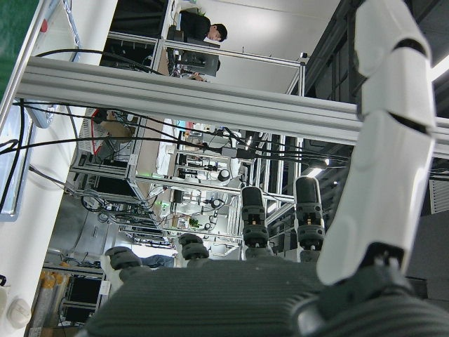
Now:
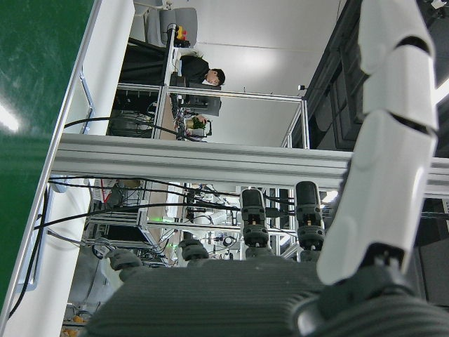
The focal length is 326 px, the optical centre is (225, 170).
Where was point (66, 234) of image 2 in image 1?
[49, 173]
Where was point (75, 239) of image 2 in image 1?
[58, 180]
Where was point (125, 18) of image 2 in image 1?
out of view
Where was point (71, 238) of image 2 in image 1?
[55, 178]
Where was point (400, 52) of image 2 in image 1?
moved
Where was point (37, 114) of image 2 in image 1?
[3, 20]
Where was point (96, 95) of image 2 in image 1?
[85, 36]
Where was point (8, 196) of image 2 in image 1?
out of view
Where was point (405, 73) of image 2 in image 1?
moved
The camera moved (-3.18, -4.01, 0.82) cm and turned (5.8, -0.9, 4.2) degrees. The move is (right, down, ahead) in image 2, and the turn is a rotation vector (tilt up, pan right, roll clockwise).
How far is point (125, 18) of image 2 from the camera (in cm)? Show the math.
Match in image 1: out of view, so can't triangulate
Depth by eye ≈ 141.7 cm
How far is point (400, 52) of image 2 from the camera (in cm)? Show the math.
Match in image 1: it moved, so can't triangulate
Depth by eye ≈ 10.1 cm
